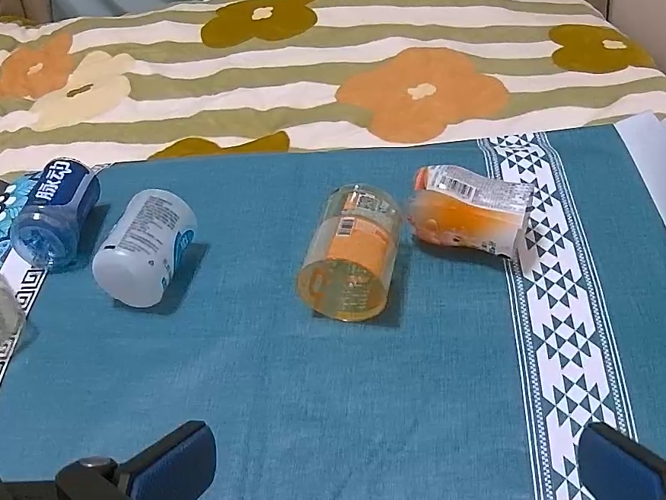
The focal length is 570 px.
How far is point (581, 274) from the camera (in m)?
0.410
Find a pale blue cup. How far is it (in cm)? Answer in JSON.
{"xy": [146, 259], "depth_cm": 37.2}
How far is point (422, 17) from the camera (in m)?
1.074
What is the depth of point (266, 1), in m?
1.147
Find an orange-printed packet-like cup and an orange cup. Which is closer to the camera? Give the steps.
Orange-printed packet-like cup: at (470, 207), depth ≈ 38.7 cm
Orange cup: at (348, 259), depth ≈ 34.9 cm
Compare the depths: 34.9 < 38.7
Closer: orange cup
